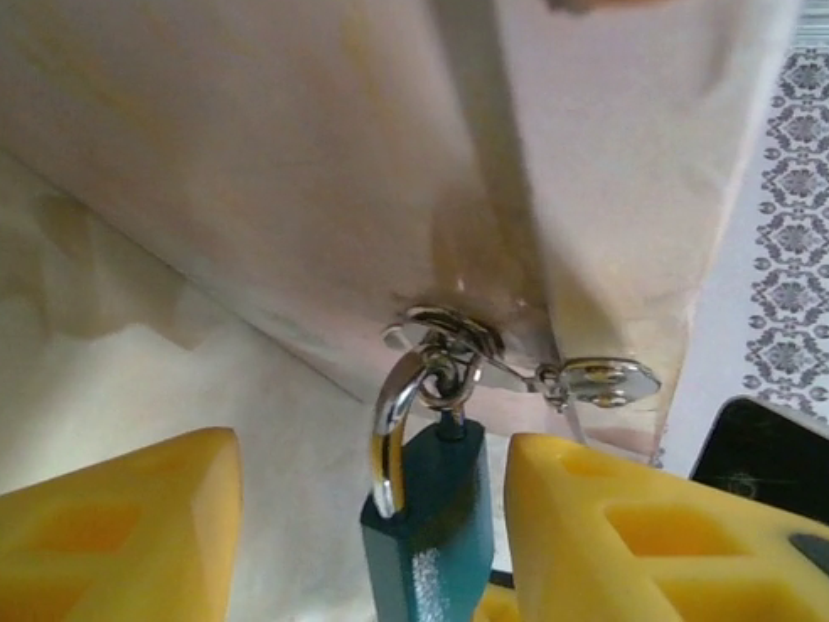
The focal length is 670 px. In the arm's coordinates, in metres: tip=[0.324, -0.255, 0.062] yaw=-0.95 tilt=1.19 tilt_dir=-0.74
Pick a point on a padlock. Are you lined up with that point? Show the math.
Padlock: at (430, 530)
Going straight down, the gripper lands at: (373, 464)
Error right in the image ≈ -0.004 m
Error up in the image ≈ -0.006 m
Image right, in the arm's axes = (cos(yaw), sin(yaw)) = (cos(-0.95), sin(-0.95)) = (0.582, -0.813)
Image up, in the arm's axes = (-sin(yaw), cos(yaw)) = (0.813, 0.582)
Move = error right · image right + error up · image up = -0.004 · (0.582, -0.813) + (-0.006) · (0.813, 0.582) = (-0.007, 0.000) m
Goal = tip + move = (0.324, -0.255) + (-0.007, 0.000) = (0.317, -0.255) m
Length of the move = √((-0.007)² + 0.000²) = 0.007 m
Lined up (within 0.02 m)? 0.007 < 0.02, so yes
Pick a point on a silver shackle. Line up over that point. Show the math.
Silver shackle: at (388, 440)
Going straight down, the gripper lands at: (373, 464)
Error right in the image ≈ -0.004 m
Error up in the image ≈ 0.007 m
Image right, in the arm's axes = (cos(yaw), sin(yaw)) = (cos(-0.95), sin(-0.95)) = (0.582, -0.813)
Image up, in the arm's axes = (-sin(yaw), cos(yaw)) = (0.813, 0.582)
Move = error right · image right + error up · image up = -0.004 · (0.582, -0.813) + 0.007 · (0.813, 0.582) = (0.003, 0.007) m
Goal = tip + move = (0.324, -0.255) + (0.003, 0.007) = (0.327, -0.248) m
Length of the move = √(0.003² + 0.007²) = 0.008 m
Lined up to begin with (within 0.02 m)? 0.008 < 0.02, so yes
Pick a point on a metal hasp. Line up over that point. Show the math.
Metal hasp: at (455, 339)
Going straight down, the gripper lands at: (373, 464)
Error right in the image ≈ 0.005 m
Error up in the image ≈ 0.019 m
Image right, in the arm's axes = (cos(yaw), sin(yaw)) = (cos(-0.95), sin(-0.95)) = (0.582, -0.813)
Image up, in the arm's axes = (-sin(yaw), cos(yaw)) = (0.813, 0.582)
Move = error right · image right + error up · image up = 0.005 · (0.582, -0.813) + 0.019 · (0.813, 0.582) = (0.018, 0.007) m
Goal = tip + move = (0.324, -0.255) + (0.018, 0.007) = (0.342, -0.248) m
Length of the move = √(0.018² + 0.007²) = 0.019 m
Lined up to begin with (within 0.02 m)? 0.019 < 0.02, so yes
